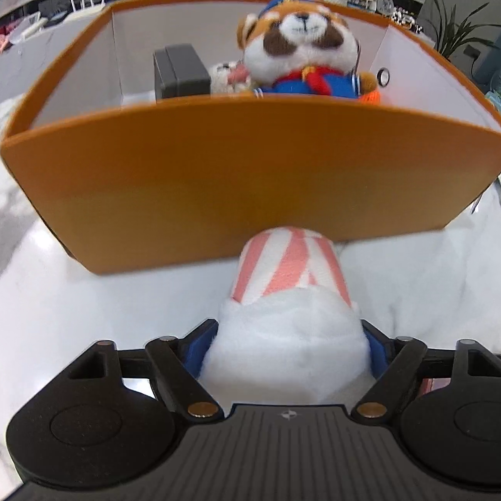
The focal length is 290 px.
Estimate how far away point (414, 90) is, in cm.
23.3
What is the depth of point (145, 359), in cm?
8.6
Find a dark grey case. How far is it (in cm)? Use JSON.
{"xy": [179, 73], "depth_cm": 15.4}
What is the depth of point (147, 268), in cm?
16.4
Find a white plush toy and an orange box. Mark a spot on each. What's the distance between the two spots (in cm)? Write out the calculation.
White plush toy: at (287, 347), depth ≈ 8.8 cm
Orange box: at (248, 170), depth ≈ 11.4 cm
Gap in the image plane ≈ 6.6 cm
Depth gap = 11.4 - 8.8 = 2.6 cm
Distance = √(gap in the image plane² + depth gap²) = √(6.6² + 2.6²) = 7.1 cm
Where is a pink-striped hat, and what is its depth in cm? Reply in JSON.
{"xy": [287, 266], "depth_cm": 10.9}
